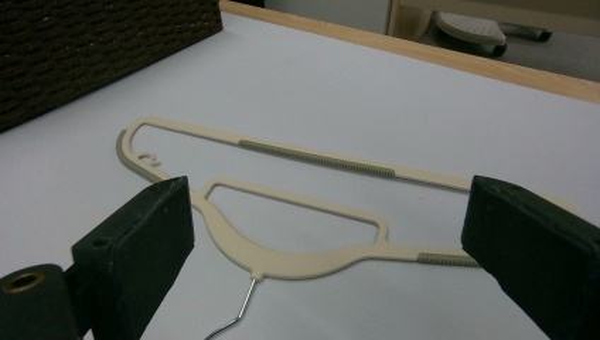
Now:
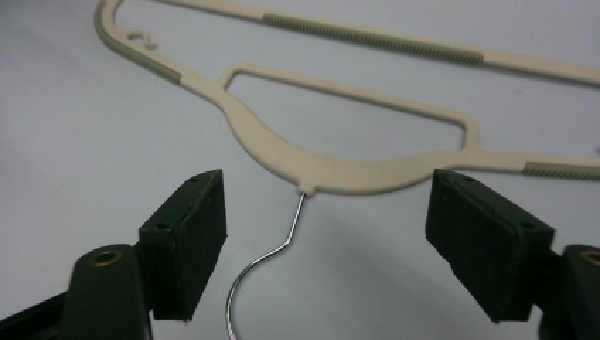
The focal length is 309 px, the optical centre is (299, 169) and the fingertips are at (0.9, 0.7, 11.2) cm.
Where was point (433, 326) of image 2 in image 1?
out of view
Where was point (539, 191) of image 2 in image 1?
[430, 276]
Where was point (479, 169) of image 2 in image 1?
[385, 259]
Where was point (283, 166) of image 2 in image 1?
[242, 258]
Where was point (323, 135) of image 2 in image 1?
[274, 233]
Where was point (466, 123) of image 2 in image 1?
[378, 223]
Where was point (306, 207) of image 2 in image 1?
[256, 290]
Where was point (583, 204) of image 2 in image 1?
[460, 286]
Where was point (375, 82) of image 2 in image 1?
[317, 192]
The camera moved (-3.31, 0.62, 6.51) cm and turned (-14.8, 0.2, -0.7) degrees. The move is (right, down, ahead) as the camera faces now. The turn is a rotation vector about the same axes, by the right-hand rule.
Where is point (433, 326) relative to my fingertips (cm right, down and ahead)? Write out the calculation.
In image 1: out of view, so can't triangulate
Depth by eye: about 12.3 cm
Right of the camera = (x - centre x) * depth / focal length = (433 - 299) * 12.3 / 309 = 5.3 cm
Down from the camera = (y - centre y) * depth / focal length = (326 - 169) * 12.3 / 309 = 6.2 cm
Offset = (right, down, depth) - fingertips = (5.3, 6.2, 12.3) - (0.9, 0.7, 11.2) = (4.4, 5.5, 1.1) cm
Between the fingers? no
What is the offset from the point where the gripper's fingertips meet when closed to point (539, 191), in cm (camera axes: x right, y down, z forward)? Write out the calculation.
In image 1: (430, 276)
Lens distortion: small
With the camera's turn undone = (430, 276) rotated by (14.8, -0.2, 0.7) degrees = (421, 194)
Shift in x = 421 - 539 = -118 px
Pixels from centre = 421 - 299 = 122 px
Depth = (focal length * move right - pixels from centre * move ahead) / shift = (309 * (-3.31) - 122 * 6.51) / (-118) = (-1022.79 - 794.22) / (-118) = -1817.01 / (-118) = 15.4 cm
Right of the camera = (x - centre x) * depth / focal length = (539 - 299) * 15.4 / 309 = 12.0 cm
Down from the camera = (y - centre y) * depth / focal length = (191 - 169) * 15.4 / 309 = 1.1 cm
Offset = (right, down, depth) - fingertips = (12.0, 1.1, 15.4) - (0.9, 0.7, 11.2) = (11.1, 0.4, 4.2) cm
Between the fingers? no
